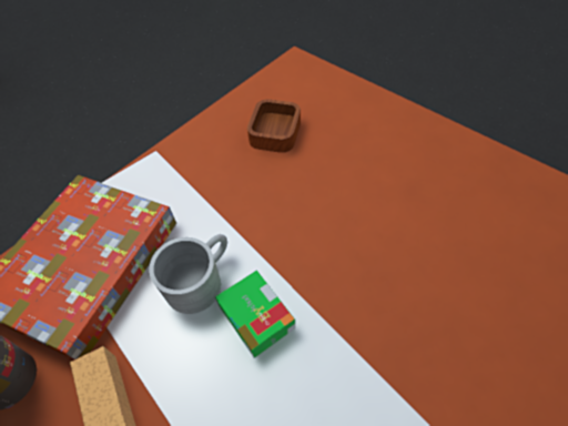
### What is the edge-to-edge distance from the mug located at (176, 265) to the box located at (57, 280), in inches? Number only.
1.3

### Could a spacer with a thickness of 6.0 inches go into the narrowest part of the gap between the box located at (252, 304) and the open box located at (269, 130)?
yes

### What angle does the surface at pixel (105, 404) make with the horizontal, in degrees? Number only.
0

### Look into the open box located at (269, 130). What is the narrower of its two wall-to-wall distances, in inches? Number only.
2.5

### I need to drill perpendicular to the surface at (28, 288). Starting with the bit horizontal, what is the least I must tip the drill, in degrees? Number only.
90

